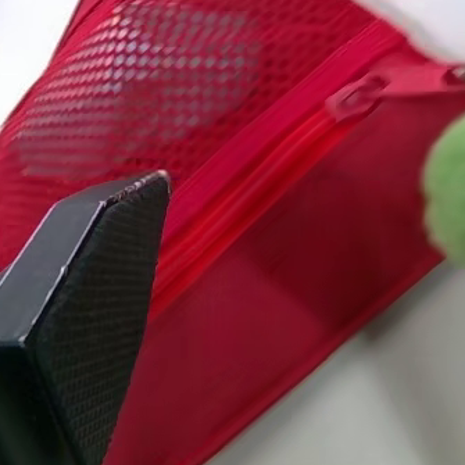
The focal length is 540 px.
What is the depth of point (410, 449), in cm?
9.1
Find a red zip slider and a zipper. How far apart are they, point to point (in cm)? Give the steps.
Red zip slider: at (428, 78), depth ≈ 10.2 cm
Zipper: at (246, 196), depth ≈ 11.6 cm
Gap in the image plane ≈ 4.3 cm
Depth gap = 11.6 − 10.2 = 1.4 cm
Total distance = √(gap in the image plane² + depth gap²) = √(4.3² + 1.4²) = 4.5 cm
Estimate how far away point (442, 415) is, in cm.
9.0
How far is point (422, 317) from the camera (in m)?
0.10
